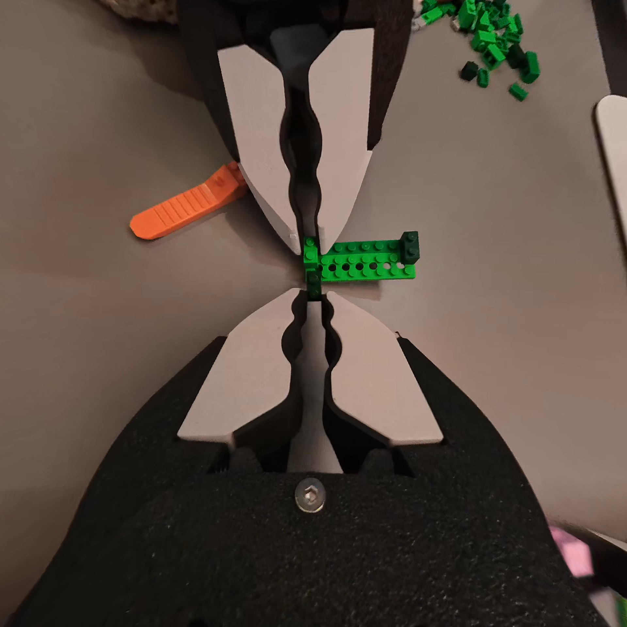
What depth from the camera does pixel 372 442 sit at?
0.212 feet

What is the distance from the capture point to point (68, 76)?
15.7 cm

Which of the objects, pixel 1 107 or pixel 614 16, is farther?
pixel 614 16

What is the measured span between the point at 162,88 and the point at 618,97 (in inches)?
15.94

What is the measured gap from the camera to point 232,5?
0.331 ft

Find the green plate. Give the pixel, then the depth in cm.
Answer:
(366, 266), 15.4 cm

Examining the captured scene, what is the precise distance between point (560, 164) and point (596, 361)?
0.167 metres

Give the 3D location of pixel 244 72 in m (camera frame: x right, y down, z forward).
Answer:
(-0.029, -0.102, 0.111)

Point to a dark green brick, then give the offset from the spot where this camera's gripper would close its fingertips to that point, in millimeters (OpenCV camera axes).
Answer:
[313,283], offset (0, -6, -4)

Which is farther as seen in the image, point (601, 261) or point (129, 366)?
point (601, 261)

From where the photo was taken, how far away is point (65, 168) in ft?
0.483

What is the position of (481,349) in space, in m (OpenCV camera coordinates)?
(0.115, 0.025, 0.181)

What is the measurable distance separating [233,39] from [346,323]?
124mm

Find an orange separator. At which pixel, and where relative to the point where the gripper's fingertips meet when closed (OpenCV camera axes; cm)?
(183, 207), offset (-7.5, -5.1, 0.8)

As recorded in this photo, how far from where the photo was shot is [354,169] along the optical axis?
12.4 cm

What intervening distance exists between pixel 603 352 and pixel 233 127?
294mm

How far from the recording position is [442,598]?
0.126 feet

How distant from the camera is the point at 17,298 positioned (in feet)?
0.432

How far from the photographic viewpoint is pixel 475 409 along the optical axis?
0.070 meters

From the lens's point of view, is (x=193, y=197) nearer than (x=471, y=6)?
Yes
